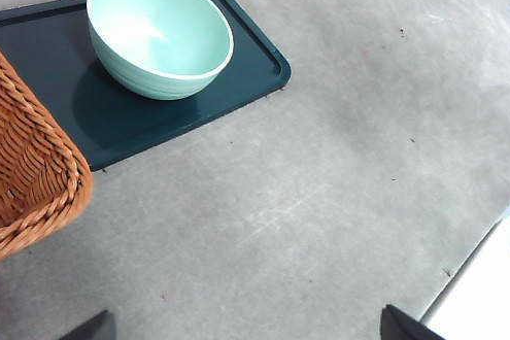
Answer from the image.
The gripper should point straight at the teal bowl at <161, 35>. How far must it move in each in-plane direction? Round it. Answer: left 3 in / up 3 in
Which gripper-frame move puts the fingers right at the dark tray at <112, 123>? Round it. Answer: left 4 in / up 0 in / forward 11 in
Tell me whether the jaws would still fall short of the teal bowl at <161, 35> once pushed 20 in along their axis. Answer: no
